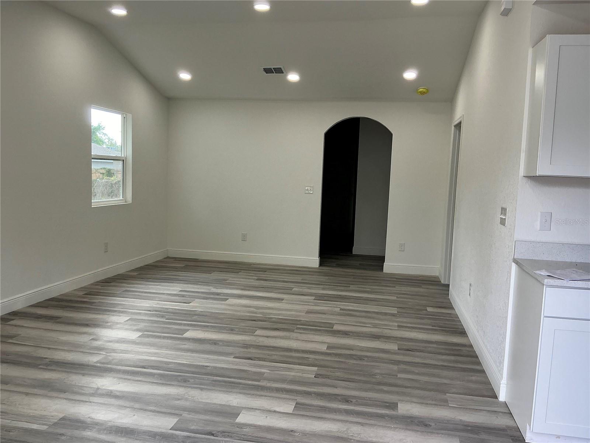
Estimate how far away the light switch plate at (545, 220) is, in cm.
288.9
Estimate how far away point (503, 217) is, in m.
3.178
